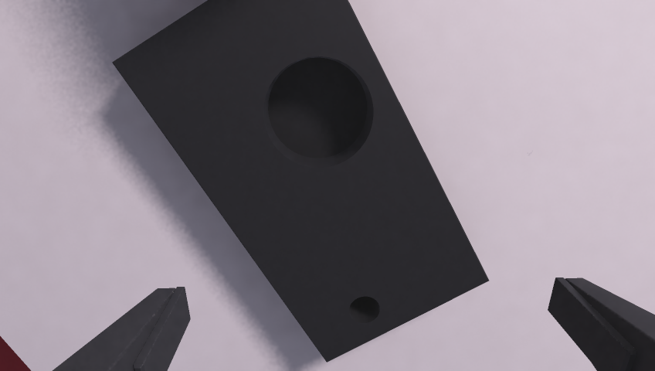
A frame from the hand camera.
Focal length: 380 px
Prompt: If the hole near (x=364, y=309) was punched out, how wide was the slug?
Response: 12 millimeters.

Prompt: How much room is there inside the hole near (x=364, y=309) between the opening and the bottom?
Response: 14 millimeters.

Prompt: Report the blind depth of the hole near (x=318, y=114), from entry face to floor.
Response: 15 millimeters.

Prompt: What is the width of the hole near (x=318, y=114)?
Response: 37 millimeters.

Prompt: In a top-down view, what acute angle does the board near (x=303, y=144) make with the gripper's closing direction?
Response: 61 deg.

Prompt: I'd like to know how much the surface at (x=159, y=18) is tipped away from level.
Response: 0 deg.

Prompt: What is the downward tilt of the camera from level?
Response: 73 deg.

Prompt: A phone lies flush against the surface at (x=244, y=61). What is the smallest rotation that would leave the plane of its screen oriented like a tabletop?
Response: 0 deg.

